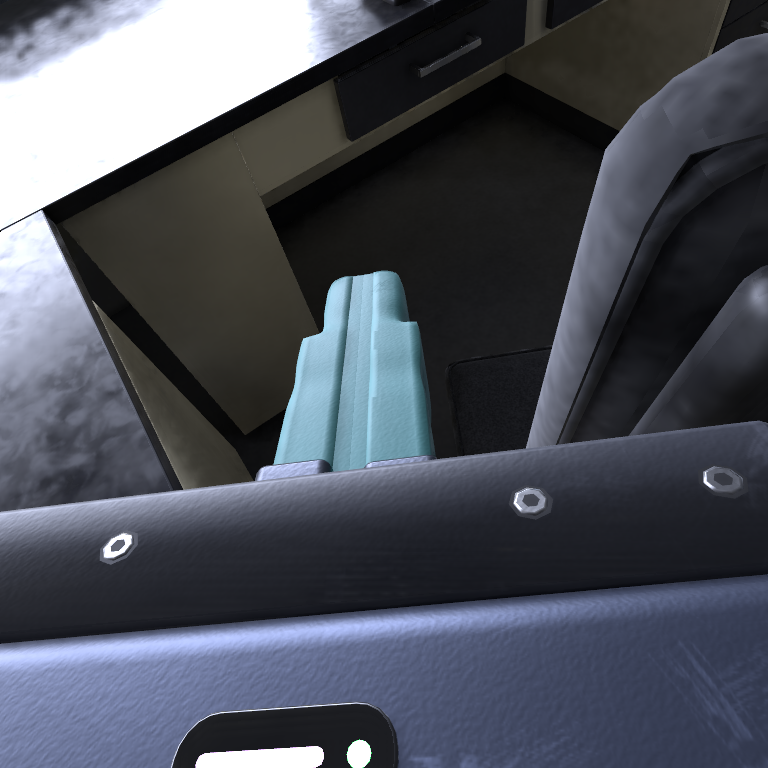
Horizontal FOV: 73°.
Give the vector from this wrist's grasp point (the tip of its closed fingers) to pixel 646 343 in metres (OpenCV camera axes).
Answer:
(0.075, 0.012, -0.010)

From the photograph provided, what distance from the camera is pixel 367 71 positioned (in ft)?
2.92

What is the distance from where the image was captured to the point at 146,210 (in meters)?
0.85

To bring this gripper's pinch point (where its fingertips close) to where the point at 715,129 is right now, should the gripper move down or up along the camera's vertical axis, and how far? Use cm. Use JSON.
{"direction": "up", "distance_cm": 2.1}

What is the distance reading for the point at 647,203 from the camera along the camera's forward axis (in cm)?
10.2

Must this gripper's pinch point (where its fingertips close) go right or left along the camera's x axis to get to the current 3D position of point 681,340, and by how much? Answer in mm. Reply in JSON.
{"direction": "right", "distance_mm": 81}

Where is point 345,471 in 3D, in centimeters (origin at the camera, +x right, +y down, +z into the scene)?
(-0.5, 1.1, 6.9)

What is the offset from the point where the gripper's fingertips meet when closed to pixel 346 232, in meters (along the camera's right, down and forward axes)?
(-0.133, -0.531, 1.759)

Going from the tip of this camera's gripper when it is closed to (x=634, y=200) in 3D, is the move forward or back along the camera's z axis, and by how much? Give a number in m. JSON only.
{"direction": "back", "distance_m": 0.047}

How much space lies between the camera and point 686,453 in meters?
0.06

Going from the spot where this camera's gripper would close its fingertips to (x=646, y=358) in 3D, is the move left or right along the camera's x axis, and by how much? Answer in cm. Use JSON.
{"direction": "right", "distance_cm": 7.7}

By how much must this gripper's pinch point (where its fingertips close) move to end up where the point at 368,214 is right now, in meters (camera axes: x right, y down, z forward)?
(-0.054, -0.607, 1.791)

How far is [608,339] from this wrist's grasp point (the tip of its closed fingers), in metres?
0.07

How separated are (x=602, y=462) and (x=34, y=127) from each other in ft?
3.54

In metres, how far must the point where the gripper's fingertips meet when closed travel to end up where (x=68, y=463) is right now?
0.47

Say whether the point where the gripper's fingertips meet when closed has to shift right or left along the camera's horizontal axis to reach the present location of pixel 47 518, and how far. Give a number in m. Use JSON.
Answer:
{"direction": "left", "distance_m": 0.042}

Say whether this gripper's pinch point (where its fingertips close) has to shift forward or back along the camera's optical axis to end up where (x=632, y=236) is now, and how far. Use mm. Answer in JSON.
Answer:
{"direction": "back", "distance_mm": 42}

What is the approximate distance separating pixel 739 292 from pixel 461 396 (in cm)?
86.0

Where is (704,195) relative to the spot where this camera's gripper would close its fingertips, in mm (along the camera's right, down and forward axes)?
(63, -12, -54)
